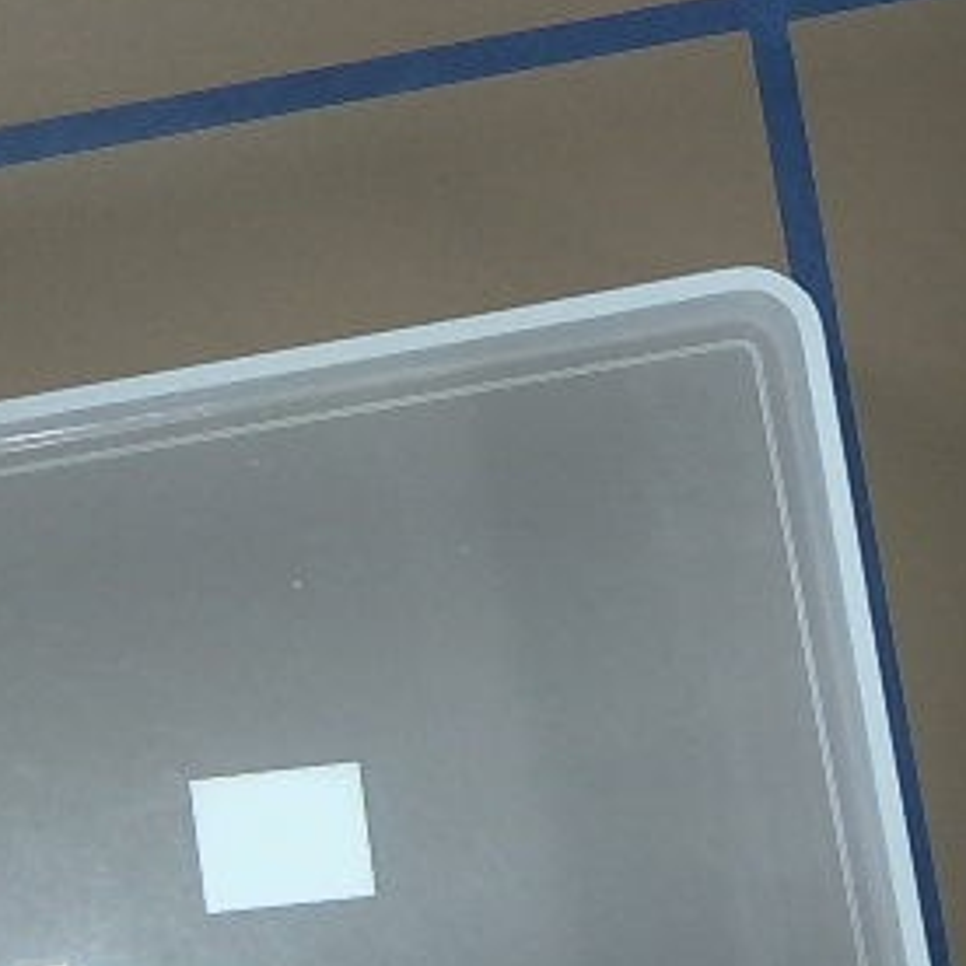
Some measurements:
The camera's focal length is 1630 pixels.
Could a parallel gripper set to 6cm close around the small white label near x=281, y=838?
yes
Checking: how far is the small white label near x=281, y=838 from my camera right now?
roughly 42.2cm
